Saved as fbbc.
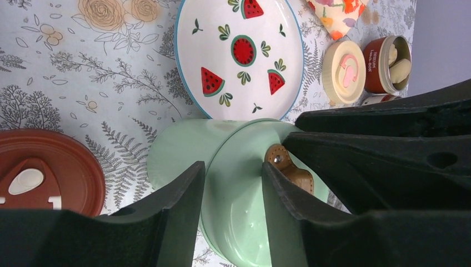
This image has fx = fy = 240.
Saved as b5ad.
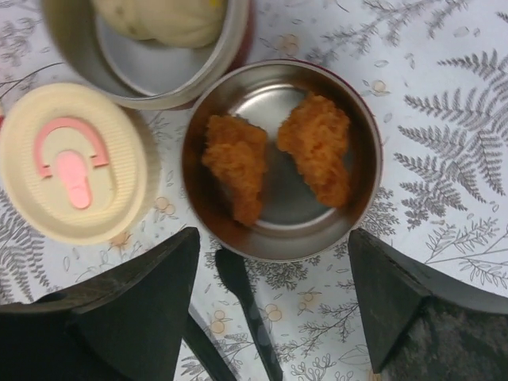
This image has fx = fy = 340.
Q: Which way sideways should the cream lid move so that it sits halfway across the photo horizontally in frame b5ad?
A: right
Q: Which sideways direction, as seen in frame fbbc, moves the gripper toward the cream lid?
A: right
